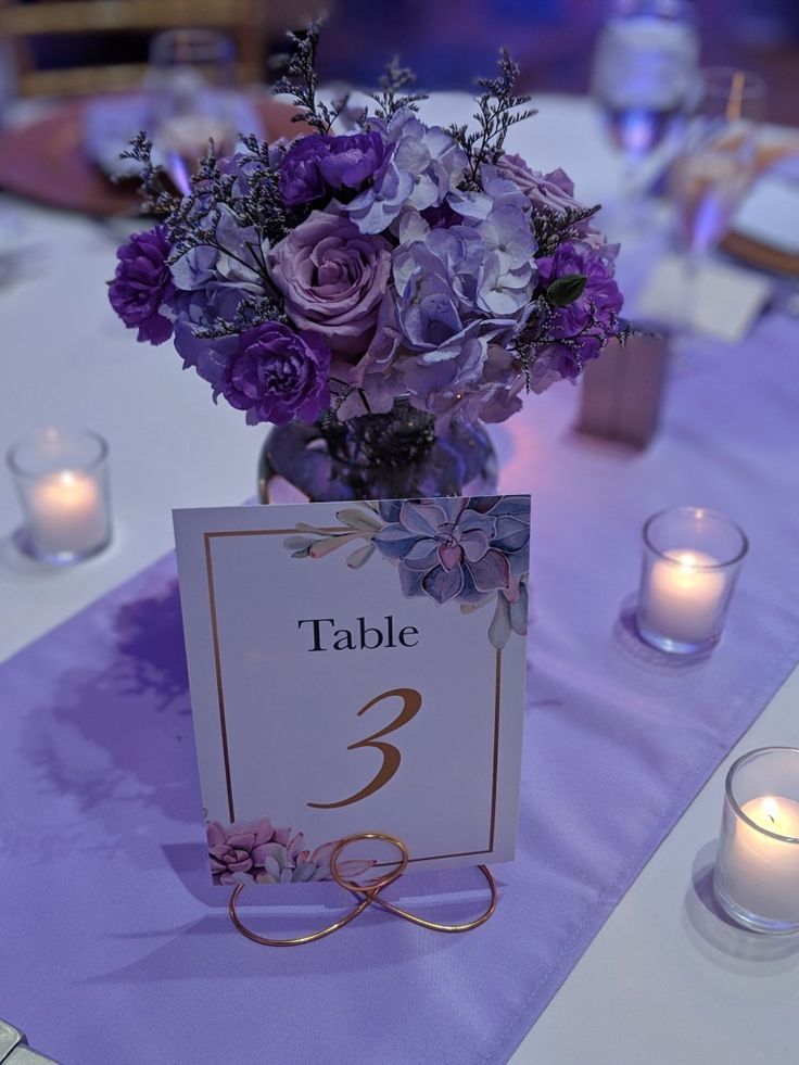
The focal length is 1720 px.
Looking at this photo, what's the depth of the table number card (inches)? About 26.8in.
Is point x=40, y=560 less than 77in out from the lens? (Y/N) Y.
From the camera, how far is the glass vase (inches)? About 29.9in.
Am I right that the wine glass near x=712, y=168 is closer to the camera than point x=270, y=382, or not? (Y/N) N.
So how far away from us is the glass votive candle holder near x=687, y=578 in this picture (inches)? About 31.7in.
Find the distance between the gold wire card holder near x=367, y=897 and the camera. Use inches. About 27.8in.
If I'm looking through this camera, how far away is point x=316, y=879 (inches)? About 27.9in.
